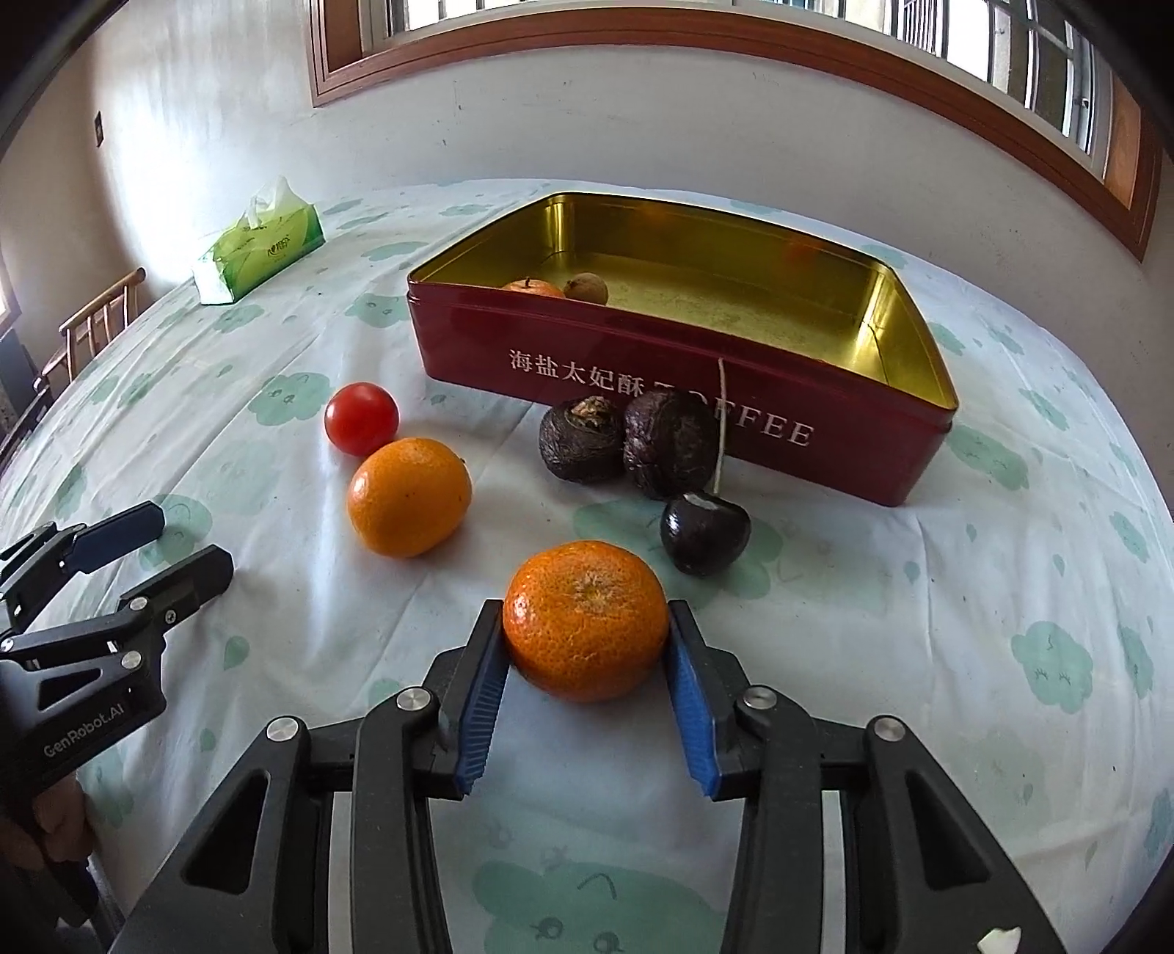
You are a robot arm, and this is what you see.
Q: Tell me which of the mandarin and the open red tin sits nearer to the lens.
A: The mandarin.
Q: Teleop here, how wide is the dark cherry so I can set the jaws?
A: 27 millimetres.
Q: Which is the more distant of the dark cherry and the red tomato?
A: The red tomato.
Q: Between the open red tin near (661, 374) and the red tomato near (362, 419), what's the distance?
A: 114 millimetres.
